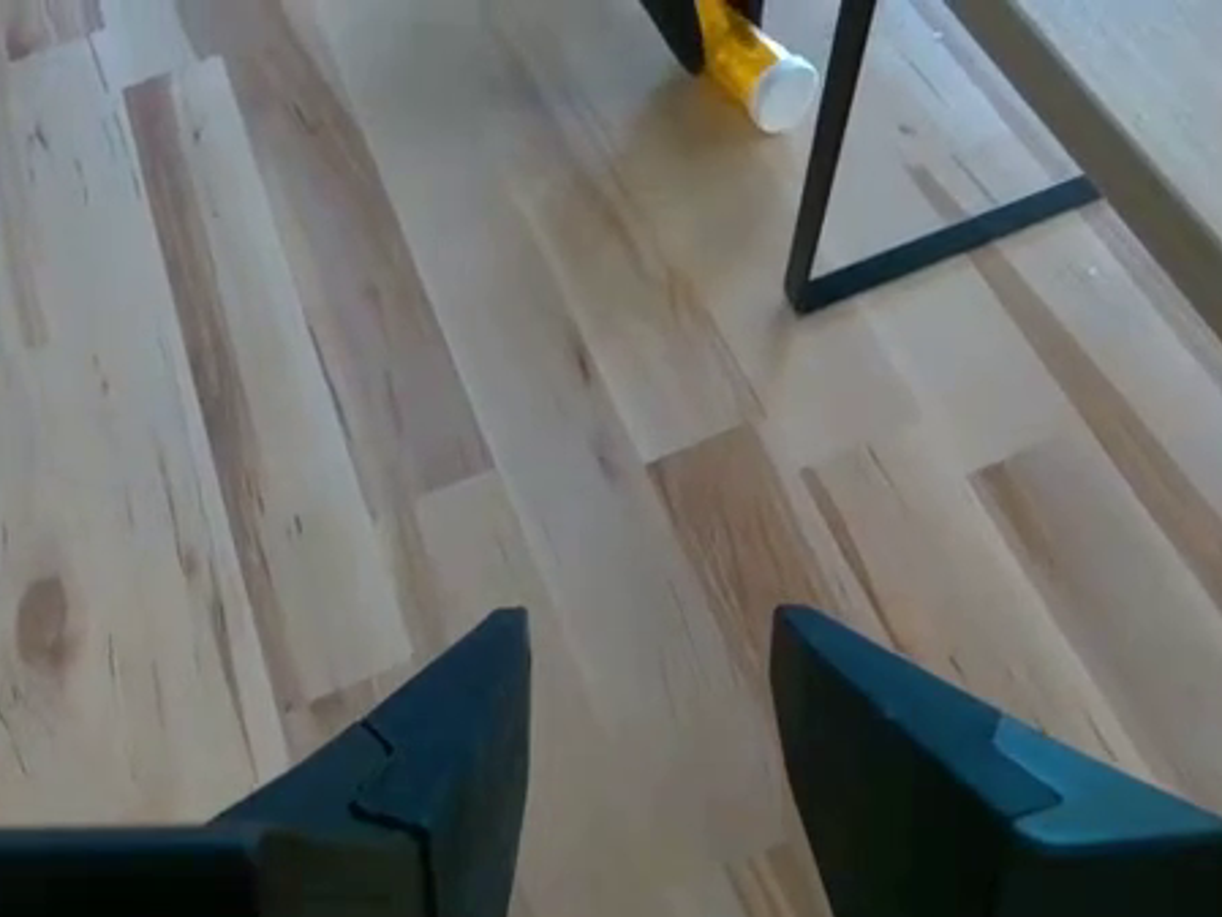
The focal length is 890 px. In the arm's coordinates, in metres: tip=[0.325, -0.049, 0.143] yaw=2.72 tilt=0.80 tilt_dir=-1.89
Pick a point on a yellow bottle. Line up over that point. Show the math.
Yellow bottle: pixel (760, 72)
Where the gripper would land: (675, 786)
Gap right in the image: about 0.041 m
Gap up in the image: about 0.246 m
Image right, in the arm's axes = (cos(yaw), sin(yaw)) = (cos(2.72), sin(2.72)) = (-0.912, 0.409)
Image up, in the arm's axes = (-sin(yaw), cos(yaw)) = (-0.409, -0.912)
Move = gap right * image right + gap up * image up = 0.041 * (-0.912, 0.409) + 0.246 * (-0.409, -0.912) = (-0.138, -0.208) m
Goal = tip + move = (0.325, -0.049) + (-0.138, -0.208) = (0.187, -0.257) m
Length of the move = sqrt((-0.138)^2 + (-0.208)^2) = 0.250 m
Lined up before the move (within 0.02 m)? 0.250 >= 0.02, so no
